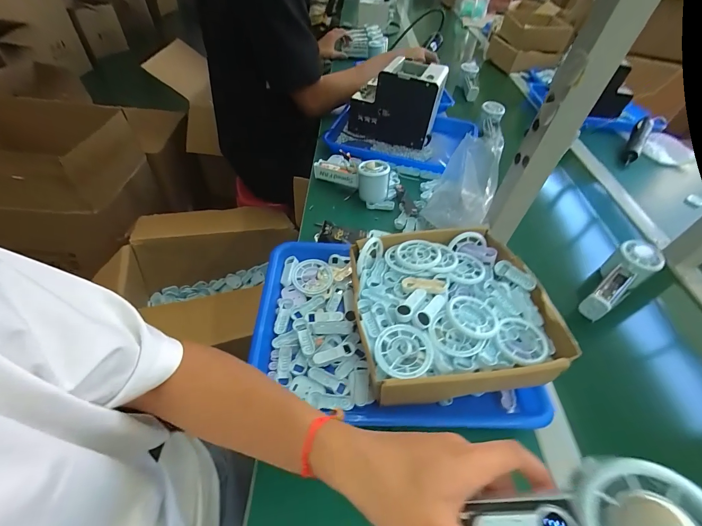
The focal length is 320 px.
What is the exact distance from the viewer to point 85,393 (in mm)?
211

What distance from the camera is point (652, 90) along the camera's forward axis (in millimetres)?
1117

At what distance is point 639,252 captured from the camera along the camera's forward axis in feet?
1.581

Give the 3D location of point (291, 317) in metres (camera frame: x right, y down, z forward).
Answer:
(-0.078, 0.071, 0.419)

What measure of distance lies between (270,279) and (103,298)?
0.676ft

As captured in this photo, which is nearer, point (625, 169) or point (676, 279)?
point (676, 279)

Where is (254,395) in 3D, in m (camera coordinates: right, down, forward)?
(-0.076, 0.104, 0.253)

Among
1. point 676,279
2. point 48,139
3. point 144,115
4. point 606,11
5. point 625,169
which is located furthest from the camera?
point 144,115

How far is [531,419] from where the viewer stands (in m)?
0.340

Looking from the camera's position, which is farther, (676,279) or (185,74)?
(185,74)

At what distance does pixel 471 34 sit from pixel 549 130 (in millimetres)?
1722

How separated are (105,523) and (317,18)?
2285 millimetres

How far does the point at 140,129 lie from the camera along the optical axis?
1238 mm

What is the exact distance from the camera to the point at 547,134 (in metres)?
0.385

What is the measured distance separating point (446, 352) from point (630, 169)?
79.8 centimetres

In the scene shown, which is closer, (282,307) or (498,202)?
(282,307)

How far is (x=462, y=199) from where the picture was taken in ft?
1.649

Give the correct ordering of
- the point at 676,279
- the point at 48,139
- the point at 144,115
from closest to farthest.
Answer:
1. the point at 676,279
2. the point at 48,139
3. the point at 144,115

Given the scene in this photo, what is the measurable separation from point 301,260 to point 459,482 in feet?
1.138

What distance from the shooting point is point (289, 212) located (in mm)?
1004

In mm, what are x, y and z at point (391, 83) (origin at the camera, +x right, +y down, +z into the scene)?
(83, -368, 656)

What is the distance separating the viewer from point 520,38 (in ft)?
3.577

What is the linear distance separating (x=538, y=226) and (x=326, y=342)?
43.6cm
